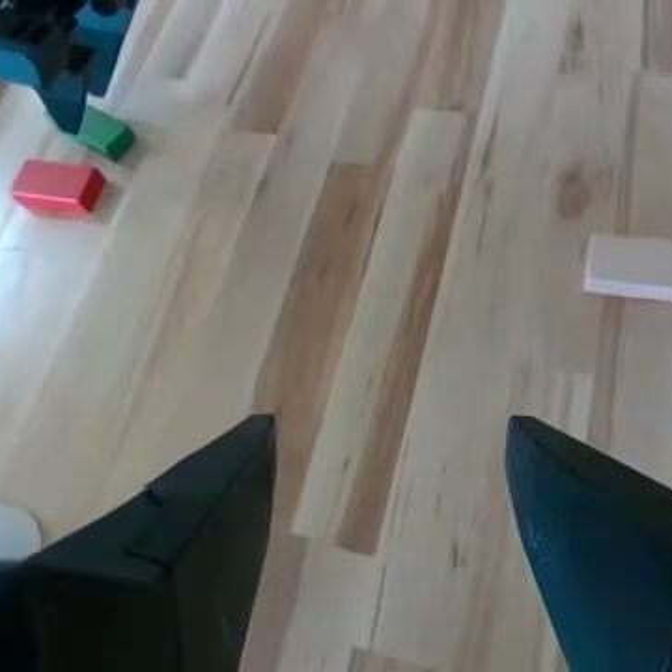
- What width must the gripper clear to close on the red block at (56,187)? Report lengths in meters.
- 0.036 m
